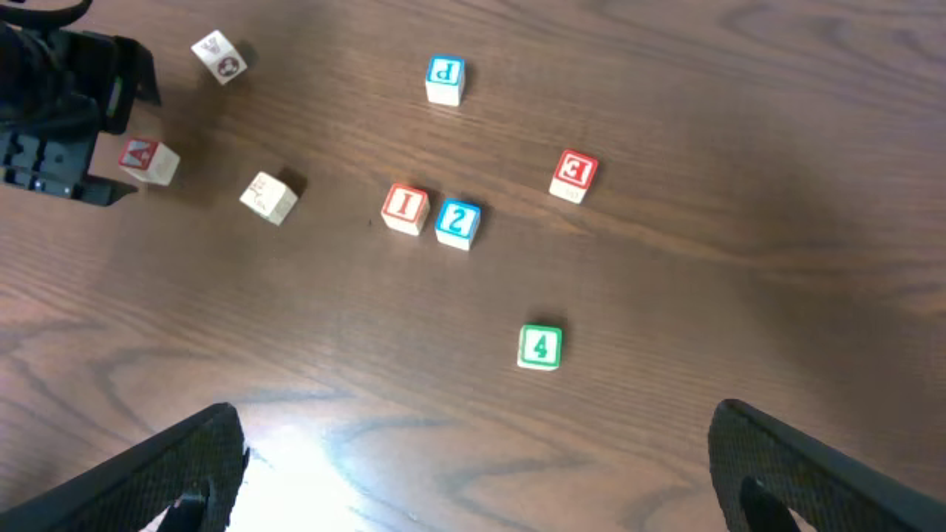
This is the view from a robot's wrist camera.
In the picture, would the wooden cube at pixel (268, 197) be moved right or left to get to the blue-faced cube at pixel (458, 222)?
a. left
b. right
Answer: b
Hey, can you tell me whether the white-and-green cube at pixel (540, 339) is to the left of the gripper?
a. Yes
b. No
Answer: b
